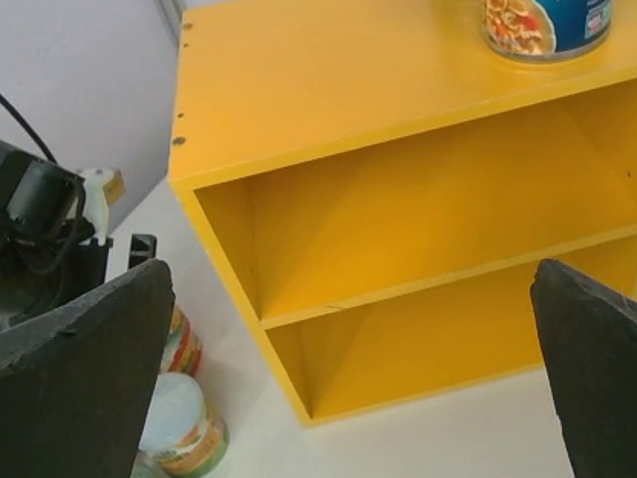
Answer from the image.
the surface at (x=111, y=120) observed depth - 92 cm
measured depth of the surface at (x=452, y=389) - 61 cm
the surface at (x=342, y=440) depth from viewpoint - 61 cm
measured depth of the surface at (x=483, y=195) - 52 cm
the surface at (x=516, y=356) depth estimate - 61 cm
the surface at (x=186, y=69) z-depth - 46 cm
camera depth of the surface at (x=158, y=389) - 59 cm
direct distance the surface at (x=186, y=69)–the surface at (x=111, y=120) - 51 cm
